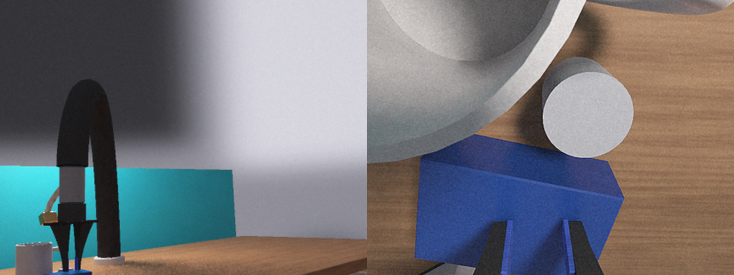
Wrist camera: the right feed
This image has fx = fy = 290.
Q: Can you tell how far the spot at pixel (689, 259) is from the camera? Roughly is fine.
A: 0.18m
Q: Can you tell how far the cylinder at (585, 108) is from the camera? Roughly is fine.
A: 0.10m
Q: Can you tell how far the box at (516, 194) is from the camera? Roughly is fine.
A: 0.12m
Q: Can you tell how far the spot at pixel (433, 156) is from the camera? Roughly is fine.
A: 0.11m
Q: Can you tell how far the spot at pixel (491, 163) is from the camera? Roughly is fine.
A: 0.12m
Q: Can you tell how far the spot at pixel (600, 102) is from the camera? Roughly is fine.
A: 0.10m
